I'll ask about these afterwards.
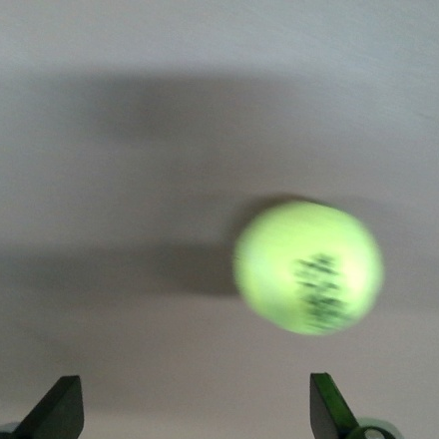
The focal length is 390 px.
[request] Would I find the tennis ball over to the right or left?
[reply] right
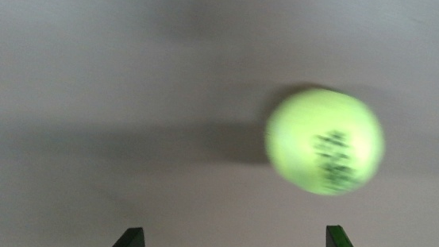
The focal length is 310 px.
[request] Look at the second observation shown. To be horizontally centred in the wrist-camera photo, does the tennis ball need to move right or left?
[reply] left
